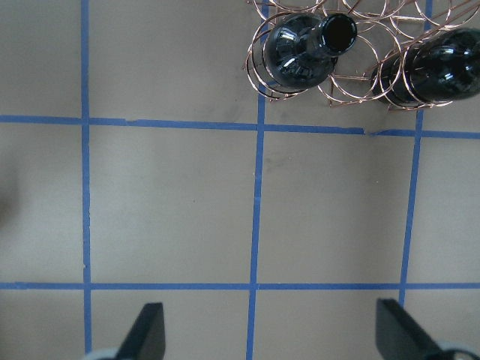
- Which side would I find the bottle at (304, 44) on relative to my fingers, left or right?
A) right B) left
- A)
- Teleop check — nudging the hand 300 mm forward, would it still be short of the bottle at (304, 44)?
A) Yes B) No
- B)
- From the wrist camera's point of view, how high or low is the bottle at (304, 44) relative to the gripper's aim?
A) up: 158 mm B) down: 158 mm
- A)
